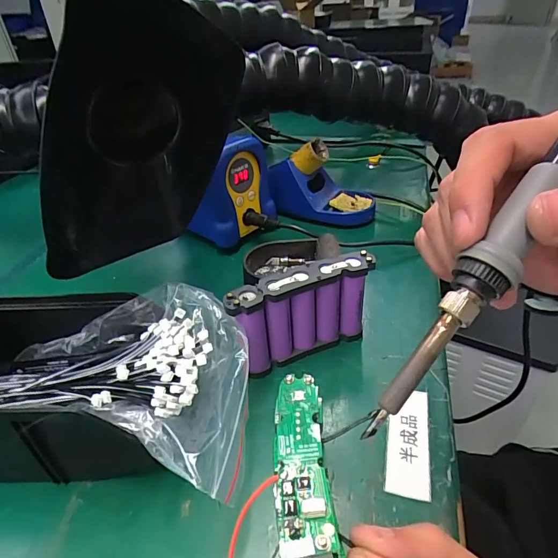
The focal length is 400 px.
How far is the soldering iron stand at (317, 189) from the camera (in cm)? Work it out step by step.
Endpoints: (272, 198), (373, 198)
Actual span ≈ 12.8 cm
Span in the image = 373 − 272 = 101 px
Depth = focal length × actual span ÷ span in the image = 400 × 12.8 ÷ 101 = 50.7 cm
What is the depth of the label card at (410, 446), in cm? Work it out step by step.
Endpoints: (413, 391), (417, 500)
Actual span ≈ 7.2 cm
Span in the image = √((417 − 413)² + (500 − 391)²) = 109 px
Depth = focal length × actual span ÷ span in the image = 400 × 7.2 ÷ 109 = 26.4 cm
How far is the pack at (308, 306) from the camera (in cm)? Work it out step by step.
Endpoints: (228, 313), (374, 257)
Actual span ≈ 12.3 cm
Span in the image = √((374 − 228)² + (313 − 257)²) = 156 px
Depth = focal length × actual span ÷ span in the image = 400 × 12.3 ÷ 156 = 31.5 cm
